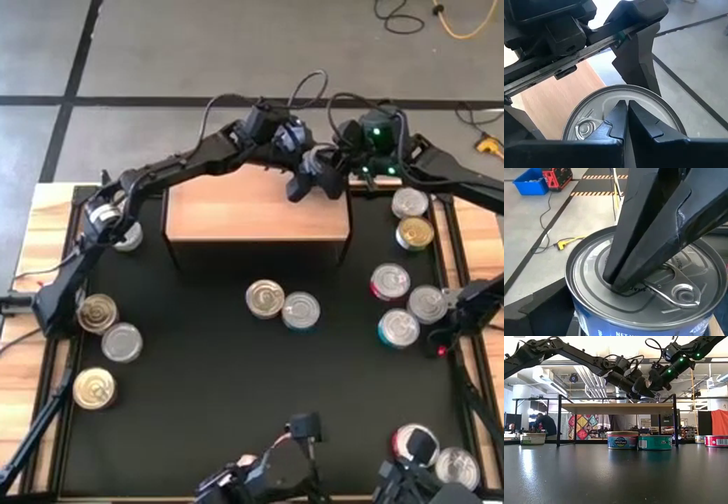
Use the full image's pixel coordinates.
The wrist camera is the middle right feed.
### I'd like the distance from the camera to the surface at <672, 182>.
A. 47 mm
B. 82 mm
B. 82 mm

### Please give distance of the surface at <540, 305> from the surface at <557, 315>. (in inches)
0.6 in

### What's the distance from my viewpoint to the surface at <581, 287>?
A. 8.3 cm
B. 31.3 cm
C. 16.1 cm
A. 8.3 cm

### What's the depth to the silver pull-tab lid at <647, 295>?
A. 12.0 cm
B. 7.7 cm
B. 7.7 cm

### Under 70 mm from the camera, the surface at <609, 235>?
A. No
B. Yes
A. No

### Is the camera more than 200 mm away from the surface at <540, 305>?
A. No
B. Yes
A. No

